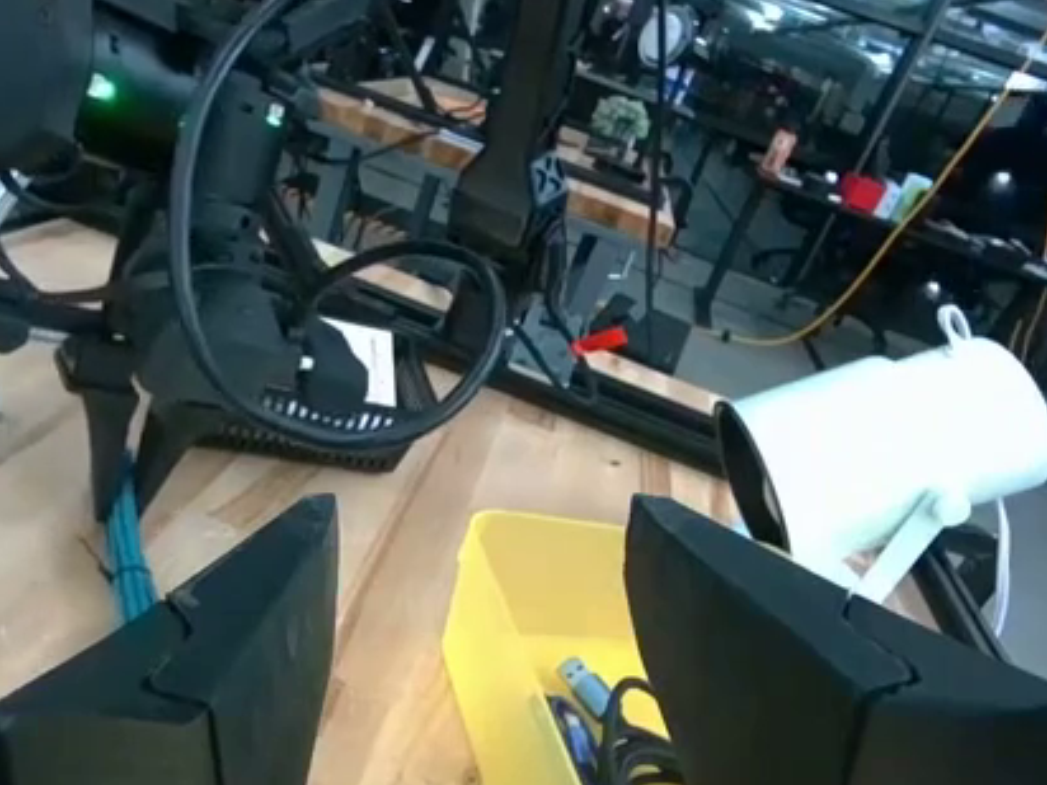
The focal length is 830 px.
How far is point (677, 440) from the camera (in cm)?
64.5
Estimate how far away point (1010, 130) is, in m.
3.753
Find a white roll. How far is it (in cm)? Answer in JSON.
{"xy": [885, 453], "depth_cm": 43.8}
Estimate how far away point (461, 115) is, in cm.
176.3
